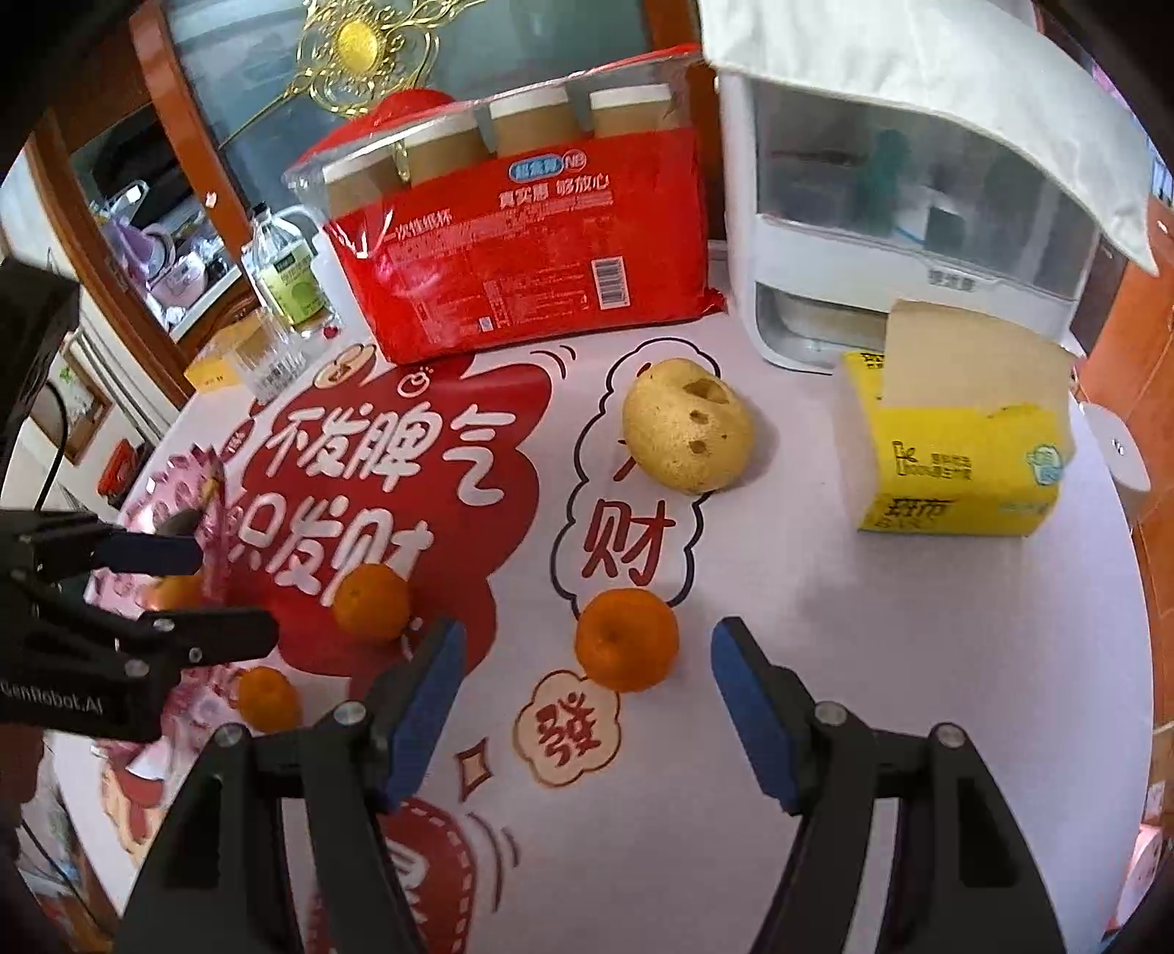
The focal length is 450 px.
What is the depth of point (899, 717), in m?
0.155
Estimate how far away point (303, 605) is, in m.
0.249
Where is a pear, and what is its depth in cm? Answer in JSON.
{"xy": [687, 424], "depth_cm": 19.8}
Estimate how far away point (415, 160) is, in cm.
22.4
